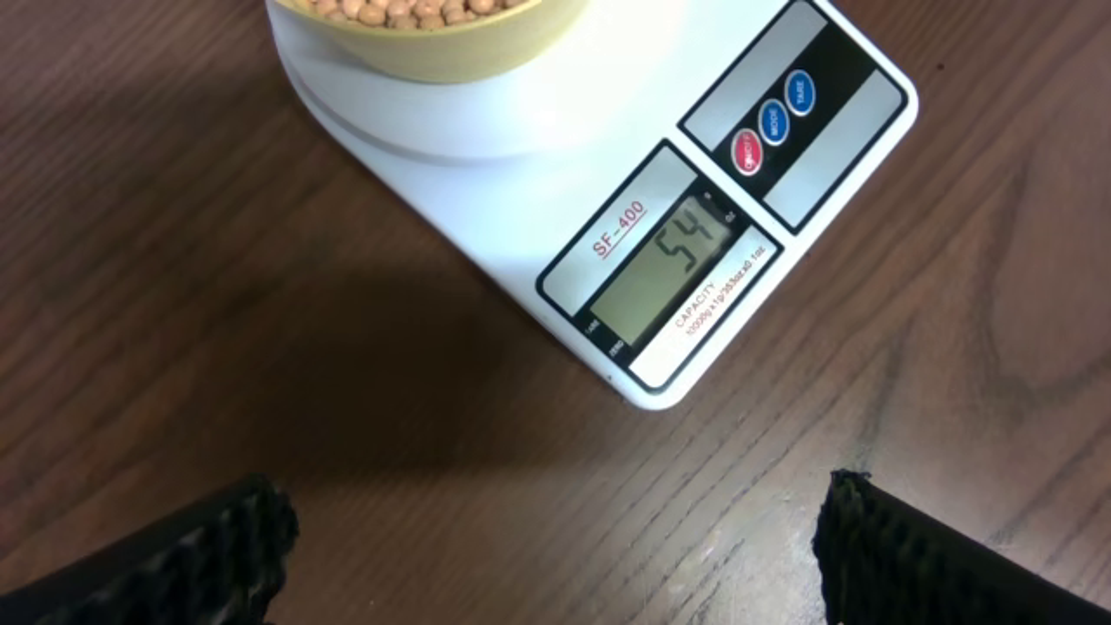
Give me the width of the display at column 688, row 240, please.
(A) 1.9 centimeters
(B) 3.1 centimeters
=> A
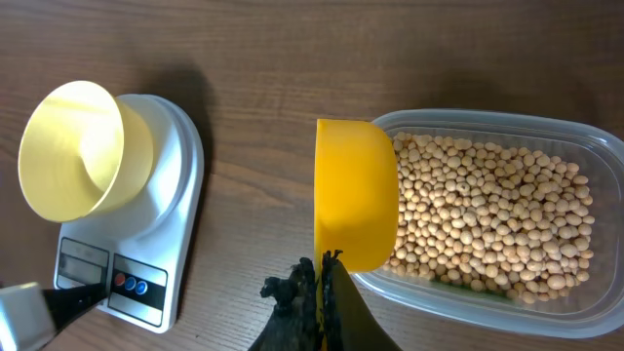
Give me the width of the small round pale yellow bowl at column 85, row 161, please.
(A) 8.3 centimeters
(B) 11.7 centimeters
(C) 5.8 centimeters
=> B
